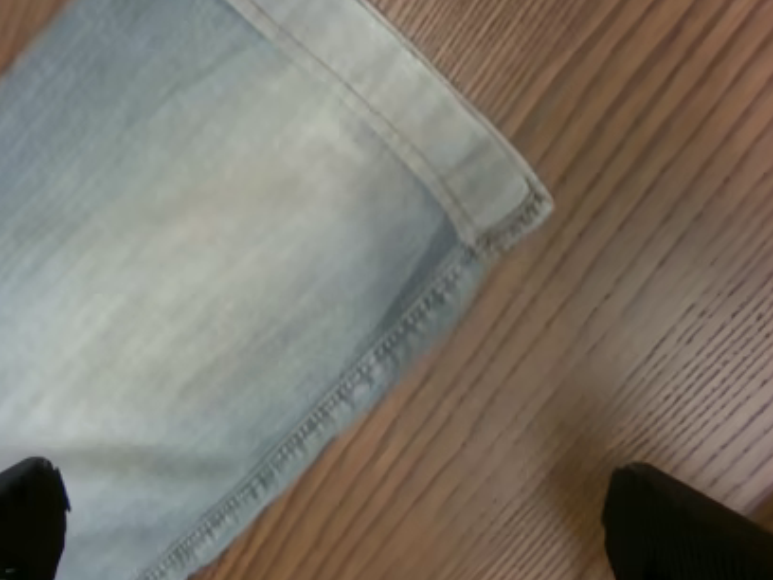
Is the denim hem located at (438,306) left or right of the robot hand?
right
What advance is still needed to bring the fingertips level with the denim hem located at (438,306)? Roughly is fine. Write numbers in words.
sixteen centimetres
